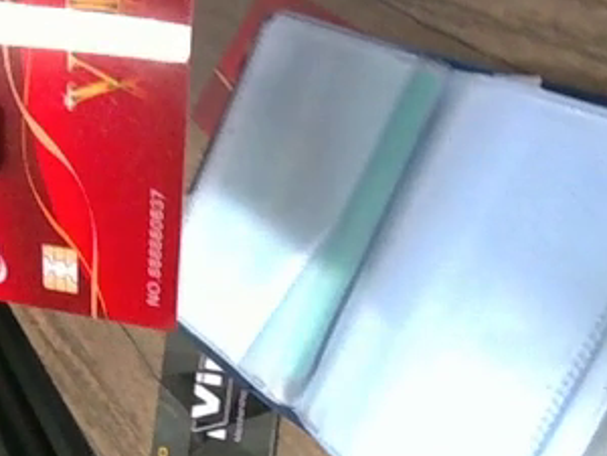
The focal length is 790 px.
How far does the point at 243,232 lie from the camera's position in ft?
0.748

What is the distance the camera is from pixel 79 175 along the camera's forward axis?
16.1 cm

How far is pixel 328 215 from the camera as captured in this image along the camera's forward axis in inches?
8.25

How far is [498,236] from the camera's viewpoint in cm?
17.8

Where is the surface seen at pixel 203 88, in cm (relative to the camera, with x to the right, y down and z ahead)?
(-3.6, -4.9, 27.8)

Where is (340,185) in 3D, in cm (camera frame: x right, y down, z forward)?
(0.9, -1.1, 20.9)

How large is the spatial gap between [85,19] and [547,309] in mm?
108

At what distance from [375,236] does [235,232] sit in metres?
0.048

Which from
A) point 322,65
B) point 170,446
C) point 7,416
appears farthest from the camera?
point 7,416

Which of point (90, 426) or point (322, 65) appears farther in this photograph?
point (90, 426)

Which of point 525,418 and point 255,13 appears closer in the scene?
point 525,418

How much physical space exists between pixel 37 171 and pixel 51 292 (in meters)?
0.028

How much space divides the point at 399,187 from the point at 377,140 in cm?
1.4

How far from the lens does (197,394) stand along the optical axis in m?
0.248

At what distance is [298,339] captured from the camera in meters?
0.211

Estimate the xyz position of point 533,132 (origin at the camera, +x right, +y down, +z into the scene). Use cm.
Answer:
(4.8, -2.0, 17.8)

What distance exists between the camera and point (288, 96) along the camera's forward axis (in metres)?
0.225

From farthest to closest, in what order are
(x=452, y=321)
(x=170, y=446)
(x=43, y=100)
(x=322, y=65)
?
(x=170, y=446) > (x=322, y=65) > (x=452, y=321) > (x=43, y=100)

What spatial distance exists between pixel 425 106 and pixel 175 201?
0.071m

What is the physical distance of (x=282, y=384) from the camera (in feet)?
0.696

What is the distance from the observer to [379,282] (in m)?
0.195

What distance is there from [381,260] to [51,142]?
84 millimetres

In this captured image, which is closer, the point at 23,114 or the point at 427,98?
the point at 23,114
